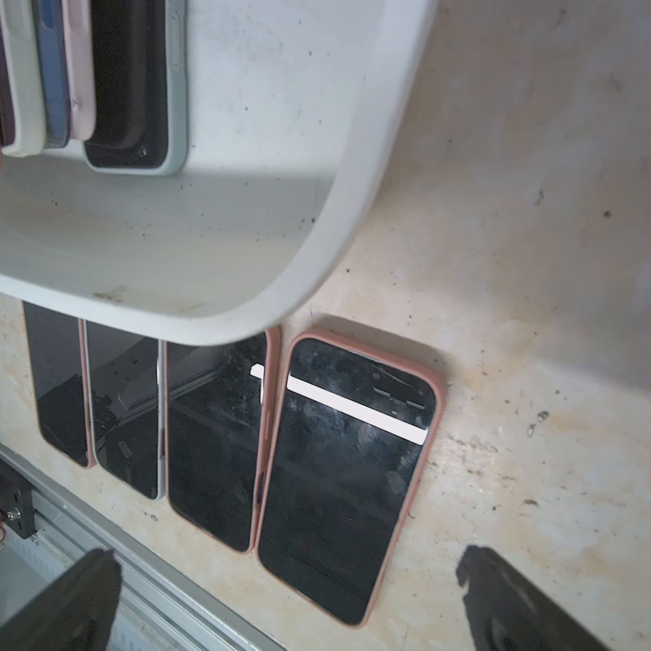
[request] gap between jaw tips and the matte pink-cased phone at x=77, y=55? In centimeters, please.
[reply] 21.1 cm
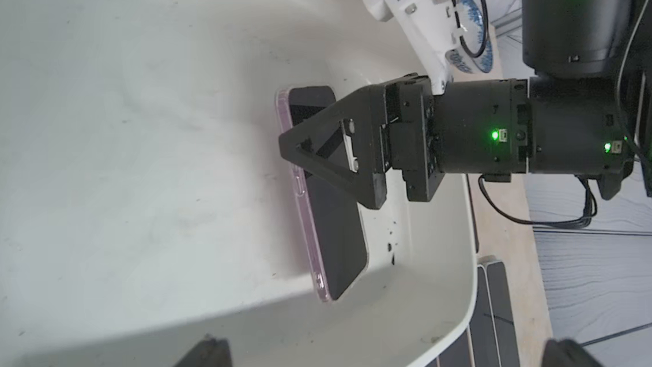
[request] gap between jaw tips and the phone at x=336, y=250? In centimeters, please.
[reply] 19.9 cm
